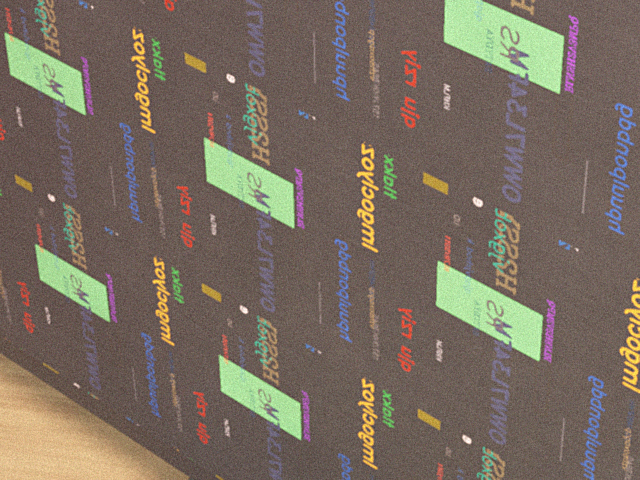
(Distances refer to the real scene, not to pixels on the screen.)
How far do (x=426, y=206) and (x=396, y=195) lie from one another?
11 millimetres

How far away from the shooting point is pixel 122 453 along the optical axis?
84.7 cm

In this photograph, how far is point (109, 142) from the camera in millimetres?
634

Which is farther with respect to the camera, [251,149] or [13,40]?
[13,40]

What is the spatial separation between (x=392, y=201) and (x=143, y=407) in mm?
195

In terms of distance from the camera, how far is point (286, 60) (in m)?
0.550

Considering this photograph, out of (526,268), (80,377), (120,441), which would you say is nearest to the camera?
(526,268)

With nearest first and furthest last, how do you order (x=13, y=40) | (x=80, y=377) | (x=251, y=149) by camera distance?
(x=251, y=149) → (x=13, y=40) → (x=80, y=377)

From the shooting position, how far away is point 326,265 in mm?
587

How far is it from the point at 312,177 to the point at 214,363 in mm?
114

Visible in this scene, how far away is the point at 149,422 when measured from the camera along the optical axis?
71.2cm

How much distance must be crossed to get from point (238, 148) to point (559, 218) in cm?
12.1

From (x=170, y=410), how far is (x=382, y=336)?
136 millimetres

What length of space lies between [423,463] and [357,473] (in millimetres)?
36

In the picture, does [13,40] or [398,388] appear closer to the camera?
[398,388]

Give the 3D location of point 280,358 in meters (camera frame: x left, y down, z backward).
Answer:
(0.013, 0.039, -0.631)

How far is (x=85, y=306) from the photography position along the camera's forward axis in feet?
2.298

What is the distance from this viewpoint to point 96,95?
0.625m

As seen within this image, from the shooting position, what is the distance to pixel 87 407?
74.0 centimetres

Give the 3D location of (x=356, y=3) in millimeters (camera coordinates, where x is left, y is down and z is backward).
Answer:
(-10, -63, -517)

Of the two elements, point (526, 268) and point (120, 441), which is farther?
point (120, 441)

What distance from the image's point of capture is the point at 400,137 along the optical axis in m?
0.533

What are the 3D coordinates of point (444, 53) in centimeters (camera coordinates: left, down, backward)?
(-3.2, -4.9, -50.4)
